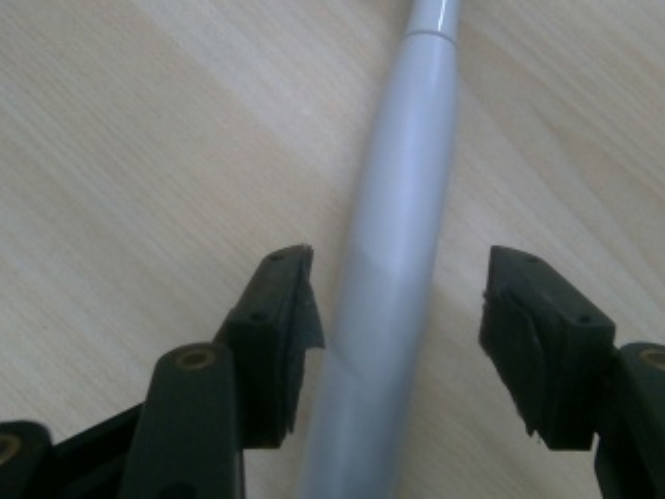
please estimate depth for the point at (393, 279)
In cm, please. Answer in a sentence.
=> The camera sees the point at (393, 279) at a depth of 11.8 cm.
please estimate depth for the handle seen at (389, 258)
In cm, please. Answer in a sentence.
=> The camera sees the handle seen at (389, 258) at a depth of 11.8 cm.
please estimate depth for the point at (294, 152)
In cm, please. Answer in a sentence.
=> The camera sees the point at (294, 152) at a depth of 14.0 cm.
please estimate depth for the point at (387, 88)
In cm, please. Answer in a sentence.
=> The camera sees the point at (387, 88) at a depth of 12.7 cm.
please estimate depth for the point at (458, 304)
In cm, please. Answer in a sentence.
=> The camera sees the point at (458, 304) at a depth of 13.7 cm.
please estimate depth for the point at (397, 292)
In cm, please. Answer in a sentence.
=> The camera sees the point at (397, 292) at a depth of 11.8 cm.
